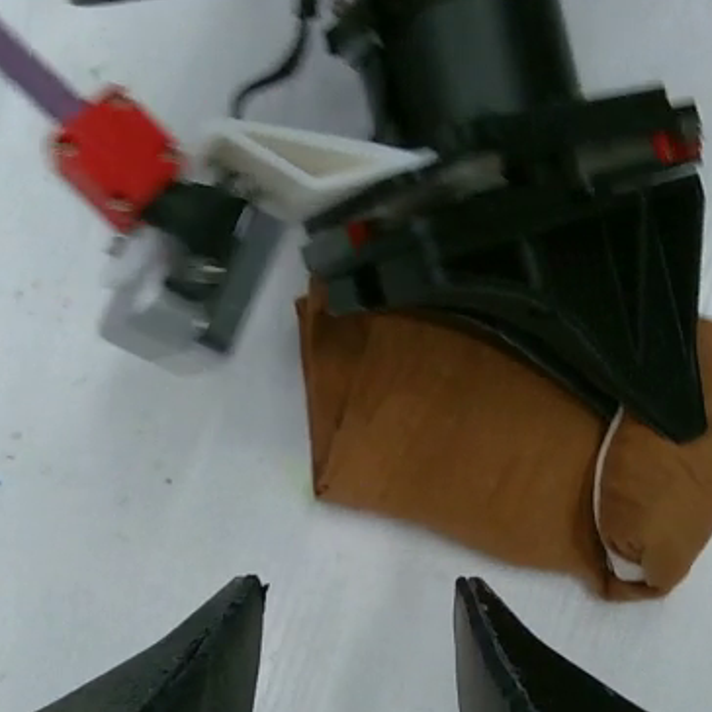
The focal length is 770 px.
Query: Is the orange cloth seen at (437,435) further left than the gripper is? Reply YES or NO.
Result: NO
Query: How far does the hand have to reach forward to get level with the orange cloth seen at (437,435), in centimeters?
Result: 9.5 cm in the pointing direction.
